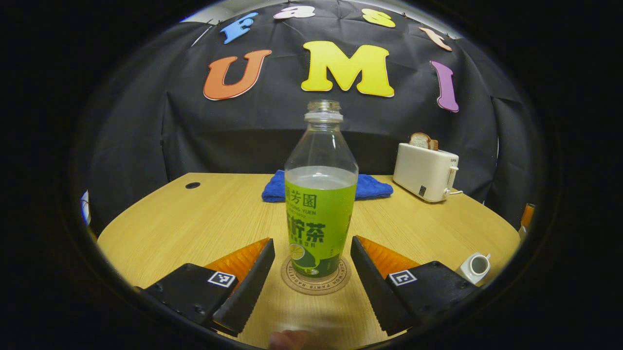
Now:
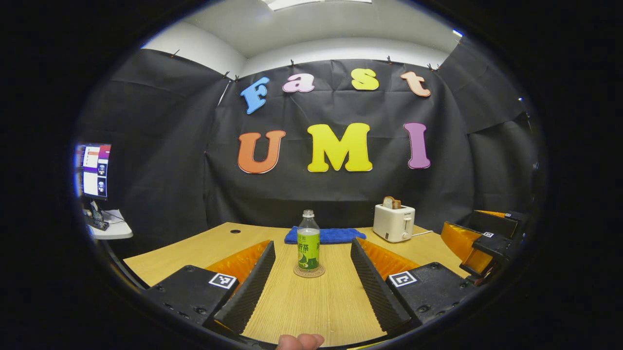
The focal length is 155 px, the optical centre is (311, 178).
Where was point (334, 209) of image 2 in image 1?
hidden
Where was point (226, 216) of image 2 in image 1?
[189, 165]
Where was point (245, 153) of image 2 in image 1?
[213, 79]
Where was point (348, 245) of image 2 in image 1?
[370, 202]
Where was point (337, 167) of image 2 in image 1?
[345, 86]
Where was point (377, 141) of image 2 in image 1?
[398, 68]
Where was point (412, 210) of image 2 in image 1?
[455, 156]
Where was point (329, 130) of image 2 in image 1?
[335, 47]
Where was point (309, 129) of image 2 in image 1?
[306, 45]
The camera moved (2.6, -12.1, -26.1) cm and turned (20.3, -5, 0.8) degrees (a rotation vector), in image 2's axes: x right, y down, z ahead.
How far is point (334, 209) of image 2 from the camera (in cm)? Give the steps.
Same point in image 1: hidden, so can't triangulate
Depth ≈ 78.0 cm
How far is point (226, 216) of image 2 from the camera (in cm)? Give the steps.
Same point in image 1: (189, 165)
Lens distortion: too large to triangulate
Depth ≈ 84.3 cm
